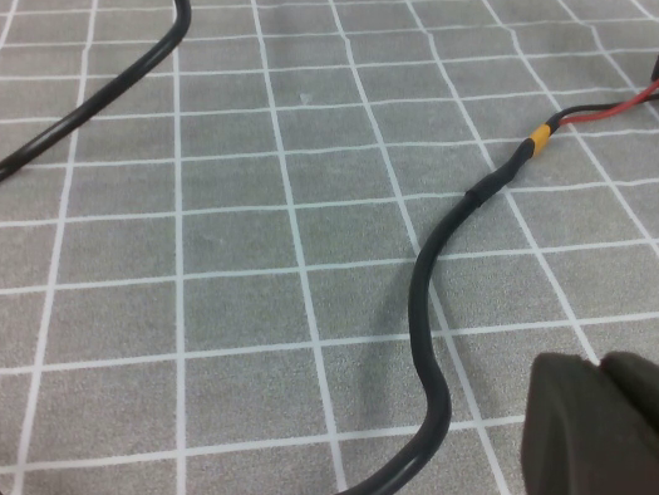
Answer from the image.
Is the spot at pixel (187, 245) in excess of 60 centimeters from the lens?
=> No
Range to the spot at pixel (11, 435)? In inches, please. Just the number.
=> 9.8
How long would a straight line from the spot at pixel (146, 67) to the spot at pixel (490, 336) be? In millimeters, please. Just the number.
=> 220
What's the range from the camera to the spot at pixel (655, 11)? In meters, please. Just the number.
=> 0.450
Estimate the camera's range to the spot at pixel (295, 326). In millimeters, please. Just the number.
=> 278
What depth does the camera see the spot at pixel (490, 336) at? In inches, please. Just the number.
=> 10.8
